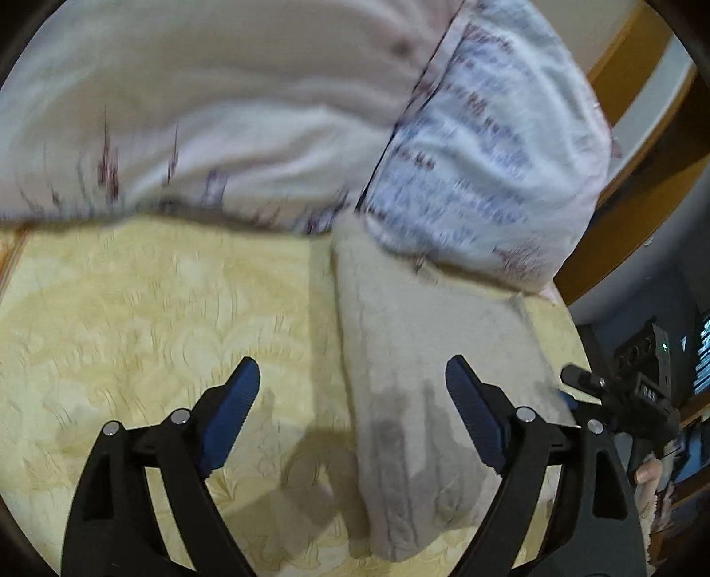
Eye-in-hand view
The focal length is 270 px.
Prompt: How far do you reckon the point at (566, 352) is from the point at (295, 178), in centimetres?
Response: Somewhere around 51.7 cm.

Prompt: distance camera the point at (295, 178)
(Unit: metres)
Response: Its depth is about 0.187 m.

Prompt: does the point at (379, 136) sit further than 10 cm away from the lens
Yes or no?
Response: Yes.

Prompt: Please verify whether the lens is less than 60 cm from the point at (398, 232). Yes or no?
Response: Yes.

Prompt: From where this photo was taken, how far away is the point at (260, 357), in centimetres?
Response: I'd say 15.8 cm.

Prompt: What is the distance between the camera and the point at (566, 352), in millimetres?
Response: About 380 mm.

